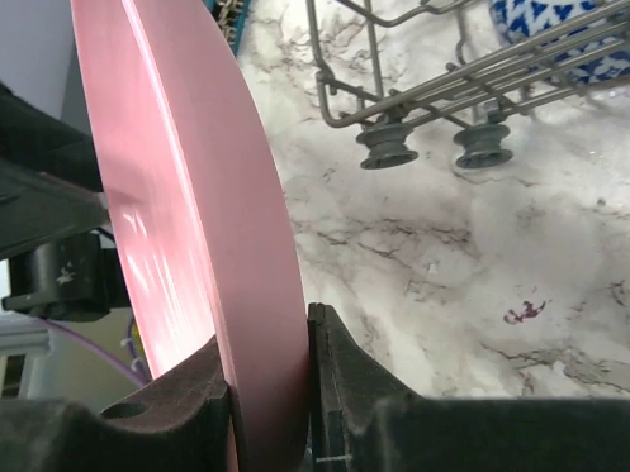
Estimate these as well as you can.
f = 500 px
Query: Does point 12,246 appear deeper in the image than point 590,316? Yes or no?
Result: No
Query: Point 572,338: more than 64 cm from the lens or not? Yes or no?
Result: No
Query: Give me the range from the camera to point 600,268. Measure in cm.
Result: 25.6
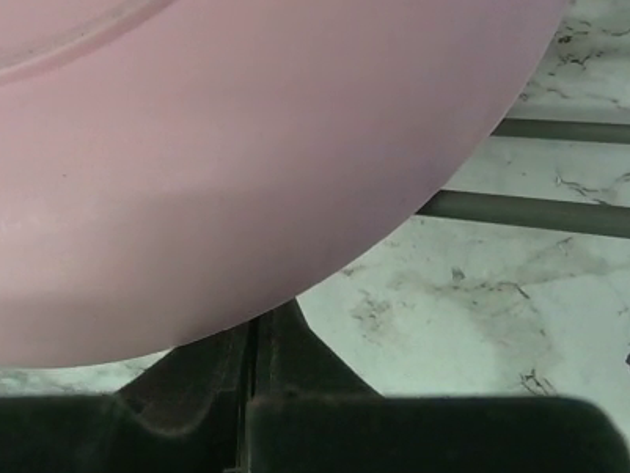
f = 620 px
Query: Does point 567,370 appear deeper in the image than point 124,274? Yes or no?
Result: Yes
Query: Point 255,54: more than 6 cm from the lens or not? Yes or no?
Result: Yes
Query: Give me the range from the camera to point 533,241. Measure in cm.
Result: 19.5
